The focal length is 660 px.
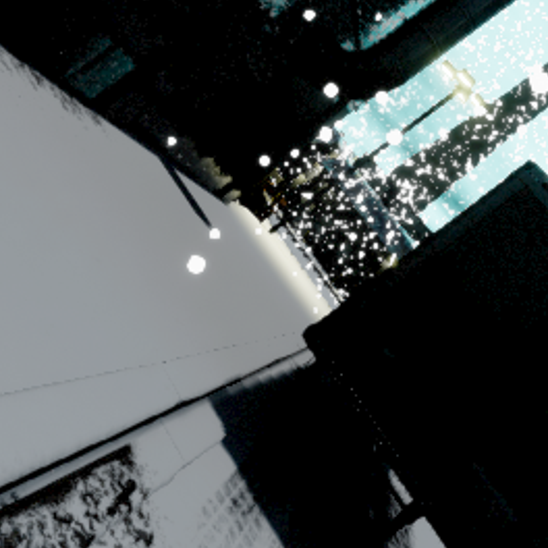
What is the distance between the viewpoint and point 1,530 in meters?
3.13

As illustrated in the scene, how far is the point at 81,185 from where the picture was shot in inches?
263

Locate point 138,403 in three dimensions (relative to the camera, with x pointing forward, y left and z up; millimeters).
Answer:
(4599, 877, -777)

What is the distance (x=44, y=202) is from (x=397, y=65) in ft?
28.2

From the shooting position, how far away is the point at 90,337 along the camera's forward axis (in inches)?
183

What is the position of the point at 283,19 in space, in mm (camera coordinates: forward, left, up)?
(11312, -164, 4610)

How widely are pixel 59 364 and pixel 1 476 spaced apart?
3.62 feet

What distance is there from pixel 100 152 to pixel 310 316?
11.9m

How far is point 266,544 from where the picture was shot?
6187 millimetres

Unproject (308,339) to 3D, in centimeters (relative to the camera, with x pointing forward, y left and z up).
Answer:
(673, -33, -56)

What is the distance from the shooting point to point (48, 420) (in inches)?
138

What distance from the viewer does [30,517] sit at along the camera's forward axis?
3.35 m

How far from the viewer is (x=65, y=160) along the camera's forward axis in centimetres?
669

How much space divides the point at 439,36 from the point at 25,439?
11.1 m

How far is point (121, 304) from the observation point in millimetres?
5616

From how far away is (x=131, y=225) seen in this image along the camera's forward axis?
24.7ft

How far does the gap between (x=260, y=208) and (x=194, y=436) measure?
799 inches
